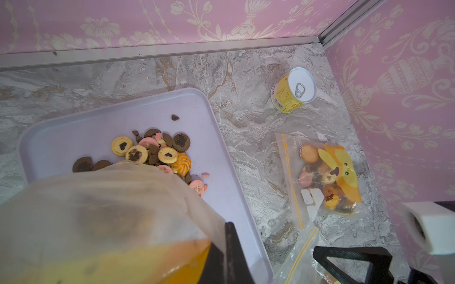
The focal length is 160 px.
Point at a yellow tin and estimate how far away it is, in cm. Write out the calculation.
Location: (293, 92)
Edges: (282, 78), (304, 103)
Size in the image = √((304 − 282)² + (103 − 78)²) = 33 px
Physical size ≈ 6.7 cm
Distance from the camera = focal length × physical size / size in the image = 160 × 6.7 / 33 = 32.5 cm
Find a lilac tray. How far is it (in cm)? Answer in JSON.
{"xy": [65, 138], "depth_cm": 22.8}
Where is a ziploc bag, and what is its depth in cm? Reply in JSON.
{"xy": [320, 172], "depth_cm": 35.2}
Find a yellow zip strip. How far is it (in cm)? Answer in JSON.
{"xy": [285, 143], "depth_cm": 34.9}
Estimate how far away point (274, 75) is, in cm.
39.5
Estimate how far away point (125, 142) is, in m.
0.252
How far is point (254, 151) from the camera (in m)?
0.336
